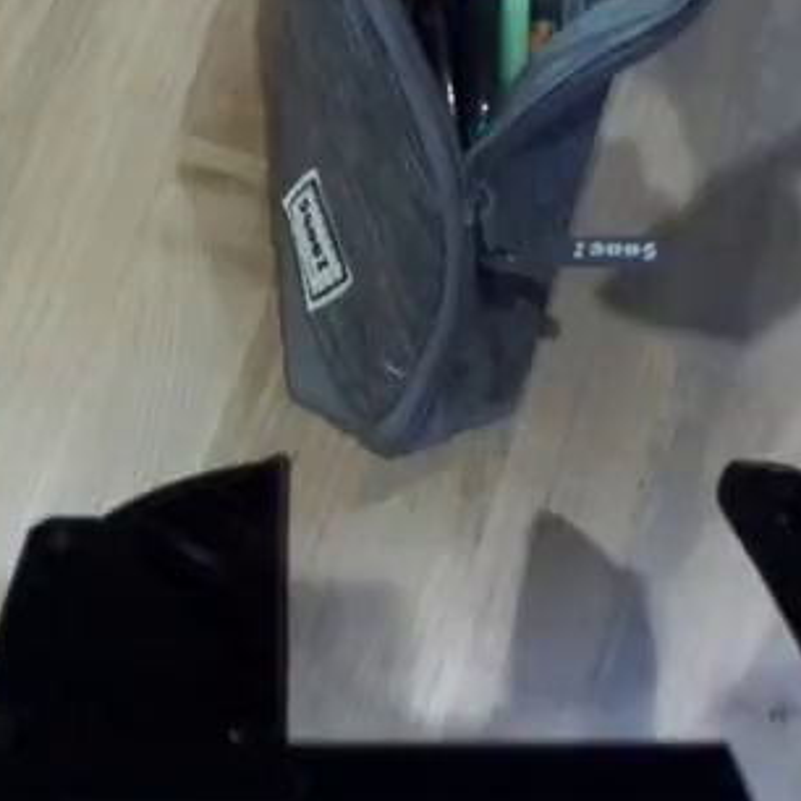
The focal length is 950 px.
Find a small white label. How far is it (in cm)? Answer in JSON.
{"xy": [318, 244], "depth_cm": 27.7}
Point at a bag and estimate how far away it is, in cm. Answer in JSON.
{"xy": [433, 215], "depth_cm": 24.6}
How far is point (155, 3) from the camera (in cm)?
33.2
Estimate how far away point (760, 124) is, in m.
0.352
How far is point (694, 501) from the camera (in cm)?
31.7
